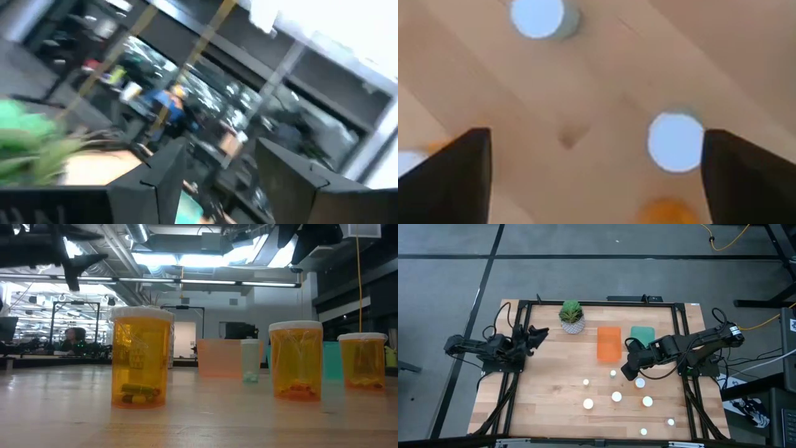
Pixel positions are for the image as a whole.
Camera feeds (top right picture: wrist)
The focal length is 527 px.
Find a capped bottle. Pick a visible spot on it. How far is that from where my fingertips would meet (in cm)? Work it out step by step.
Where the fingertips would meet: at (608, 149), depth: about 10.9 cm
Capped bottle: at (675, 142), depth: about 24.0 cm
Ahead = object depth - fingertip depth = 24.0 - 10.9 = 13.1 cm
Right of the fingertips: about 4.4 cm
Down from the fingertips: about 1.9 cm
Straight-line distance = sqrt(ahead^2 + right^2 + down^2) = sqrt(13.1^2 + 4.4^2 + 1.9^2) = 13.9 cm
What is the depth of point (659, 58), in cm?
30.1
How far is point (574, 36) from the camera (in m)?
0.311
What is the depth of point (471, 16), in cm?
32.5
